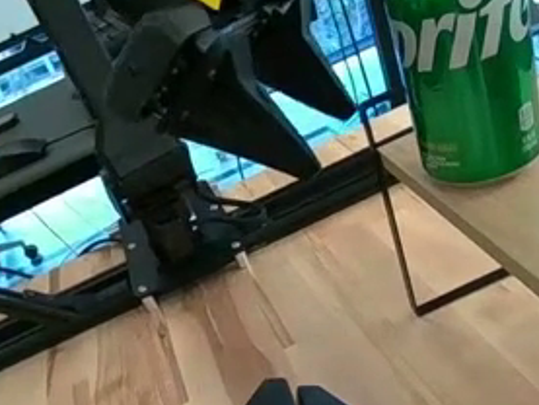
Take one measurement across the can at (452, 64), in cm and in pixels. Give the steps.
Actual span ≈ 6.3 cm
Opposite edges: (403, 70), (531, 56)
Span in the image = √((531 − 403)² + (70 − 56)²) = 129 px
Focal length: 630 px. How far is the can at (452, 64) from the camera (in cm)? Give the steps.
Depth = focal length × actual span ÷ span in the image = 630 × 6.3 ÷ 129 = 30.8 cm
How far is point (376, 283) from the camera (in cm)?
56.1
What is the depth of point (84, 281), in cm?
72.3
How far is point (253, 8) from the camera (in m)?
0.366
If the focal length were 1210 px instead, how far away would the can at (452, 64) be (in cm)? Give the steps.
Depth = focal length × actual span ÷ span in the image = 1210 × 6.3 ÷ 129 = 59.1 cm
